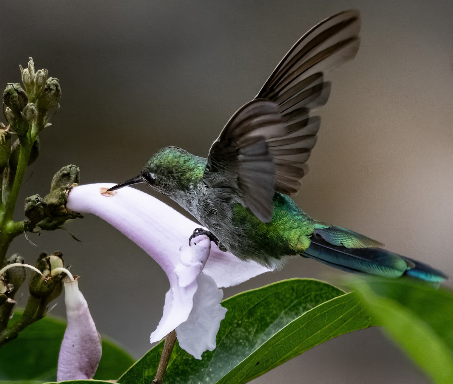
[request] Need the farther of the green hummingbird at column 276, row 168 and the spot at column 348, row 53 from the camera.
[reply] green hummingbird at column 276, row 168
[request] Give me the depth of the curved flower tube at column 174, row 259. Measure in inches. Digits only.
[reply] 8.9
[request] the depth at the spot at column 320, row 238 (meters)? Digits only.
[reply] 0.234
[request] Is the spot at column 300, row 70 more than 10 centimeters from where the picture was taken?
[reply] yes
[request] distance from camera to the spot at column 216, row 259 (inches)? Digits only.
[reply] 9.7
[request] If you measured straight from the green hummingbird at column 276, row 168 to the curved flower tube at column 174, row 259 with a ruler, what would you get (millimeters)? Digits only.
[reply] 40
